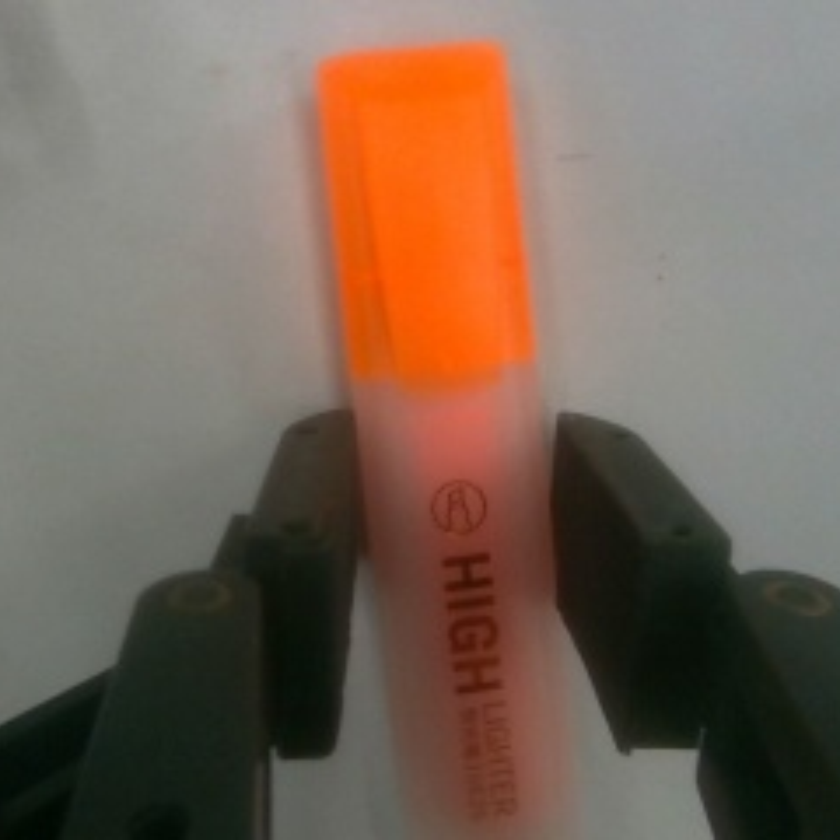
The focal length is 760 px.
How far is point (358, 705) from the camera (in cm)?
11.5
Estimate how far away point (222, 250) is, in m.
0.10
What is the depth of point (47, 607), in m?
0.11
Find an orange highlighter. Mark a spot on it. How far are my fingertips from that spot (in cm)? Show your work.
Where the fingertips would meet: at (447, 464), depth ≈ 11.2 cm
Orange highlighter: at (418, 103), depth ≈ 9.2 cm
Forward = object depth - fingertip depth = 9.2 - 11.2 = -2.0 cm
Right of the fingertips ≈ -0.5 cm
Down from the fingertips ≈ -4.5 cm
Distance = √(forward² + right² + down²) = √((-2.0)² + (-0.5)² + (-4.5)²) = 4.9 cm
